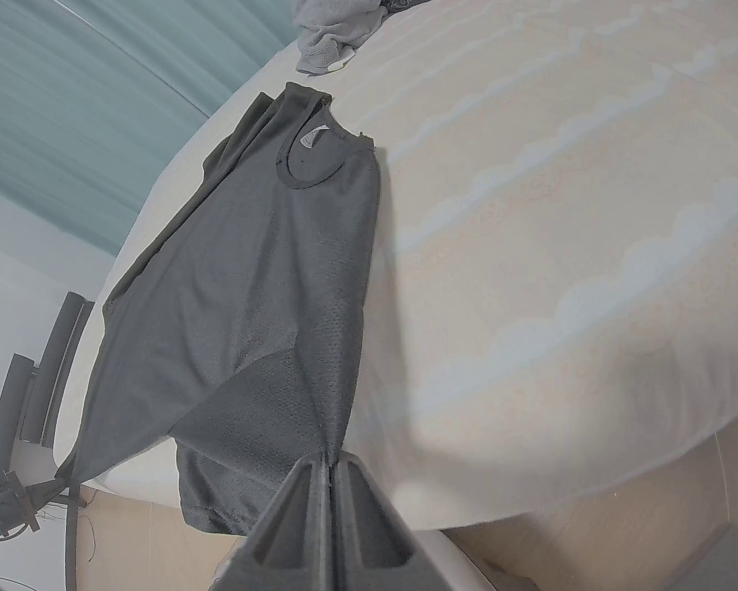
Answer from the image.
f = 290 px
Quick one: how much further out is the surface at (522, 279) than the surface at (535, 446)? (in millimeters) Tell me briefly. Around 25mm deeper.
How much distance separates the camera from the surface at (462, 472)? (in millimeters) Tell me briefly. The surface at (462, 472) sits about 94mm away.
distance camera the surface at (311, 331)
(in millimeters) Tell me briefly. Somewhere near 136mm.
